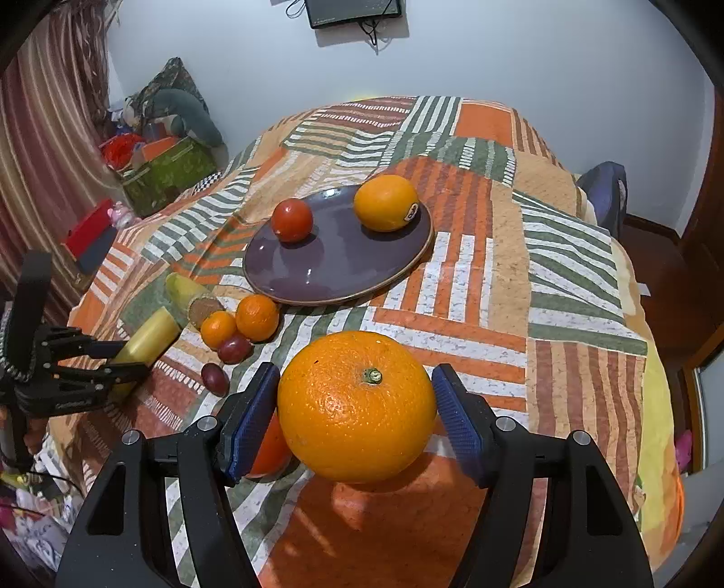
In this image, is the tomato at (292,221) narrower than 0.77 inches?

No

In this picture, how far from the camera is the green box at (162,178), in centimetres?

110 centimetres

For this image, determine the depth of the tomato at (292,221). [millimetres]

269 millimetres

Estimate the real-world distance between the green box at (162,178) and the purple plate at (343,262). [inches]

56 inches

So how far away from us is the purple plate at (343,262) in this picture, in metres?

0.26 metres

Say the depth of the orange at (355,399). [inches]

3 inches

